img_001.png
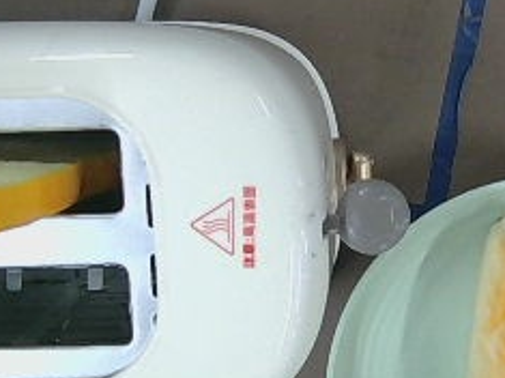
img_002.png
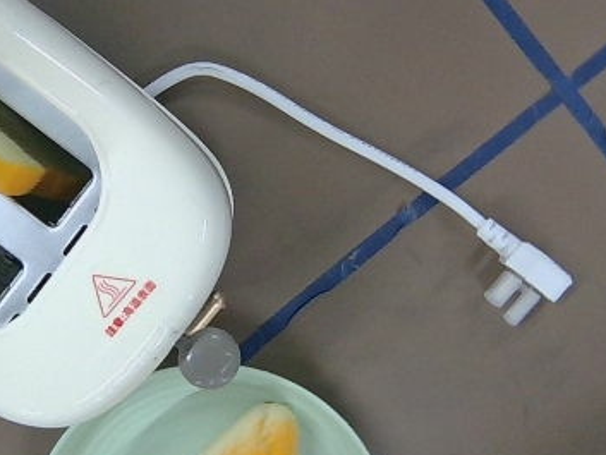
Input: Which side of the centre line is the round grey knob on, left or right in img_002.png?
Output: left
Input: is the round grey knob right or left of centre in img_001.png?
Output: right
